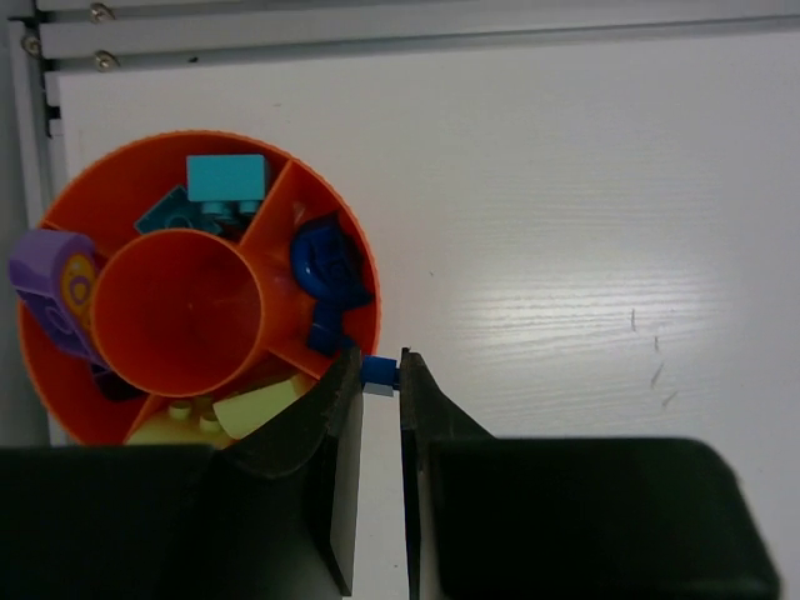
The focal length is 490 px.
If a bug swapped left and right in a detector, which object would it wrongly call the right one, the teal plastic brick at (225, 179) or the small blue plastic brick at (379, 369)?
the teal plastic brick
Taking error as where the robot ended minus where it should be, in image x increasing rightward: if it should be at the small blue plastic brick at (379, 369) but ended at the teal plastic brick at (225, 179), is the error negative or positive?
negative
